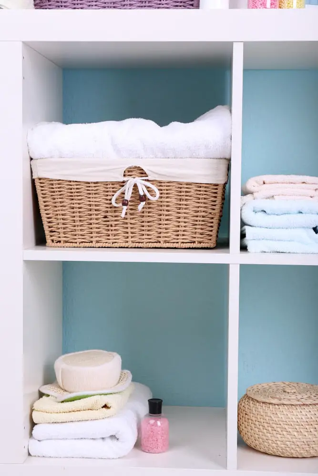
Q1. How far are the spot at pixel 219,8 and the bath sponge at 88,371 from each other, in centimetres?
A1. The distance is about 62.2 centimetres.

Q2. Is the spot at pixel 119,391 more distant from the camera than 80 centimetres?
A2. yep

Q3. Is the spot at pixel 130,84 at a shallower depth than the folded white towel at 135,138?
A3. nope

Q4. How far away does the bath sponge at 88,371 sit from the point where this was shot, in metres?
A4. 1.530 metres.

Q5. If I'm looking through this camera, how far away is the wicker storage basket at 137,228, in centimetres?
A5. Looks like 152.0 centimetres.

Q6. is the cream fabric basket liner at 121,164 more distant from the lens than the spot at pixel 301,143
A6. nope

